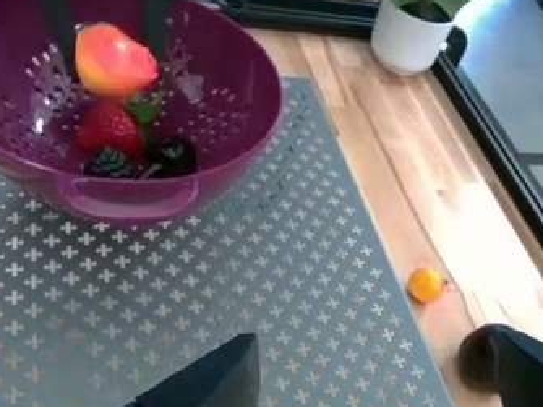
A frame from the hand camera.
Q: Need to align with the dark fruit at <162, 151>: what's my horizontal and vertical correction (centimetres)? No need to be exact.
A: 11 cm left and 2 cm up.
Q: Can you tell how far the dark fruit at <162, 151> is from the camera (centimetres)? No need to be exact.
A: 28 cm.
